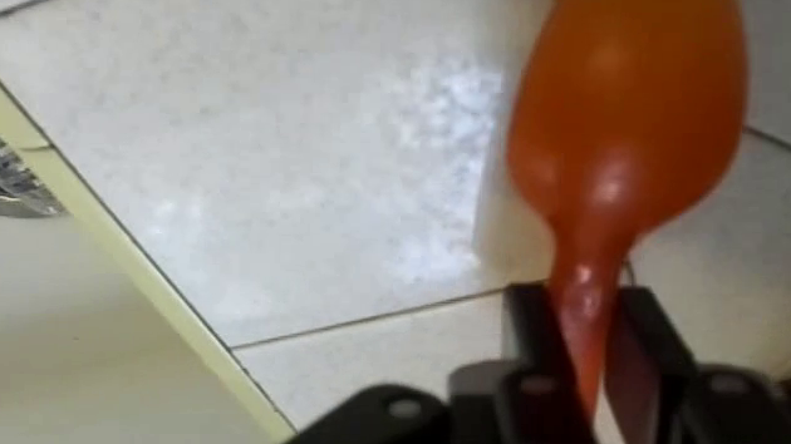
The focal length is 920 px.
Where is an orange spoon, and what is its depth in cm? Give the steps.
Pixel: (633, 73)
Edges: (513, 110), (691, 207)
Apparent size = √((691 - 513)² + (207 - 110)²) = 203 px
Actual size ≈ 3.4 cm
Depth = focal length × actual size / apparent size = 920 × 3.4 / 203 = 15.4 cm
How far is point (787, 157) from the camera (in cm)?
19.6
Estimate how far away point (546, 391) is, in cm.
12.6
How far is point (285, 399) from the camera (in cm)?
26.4
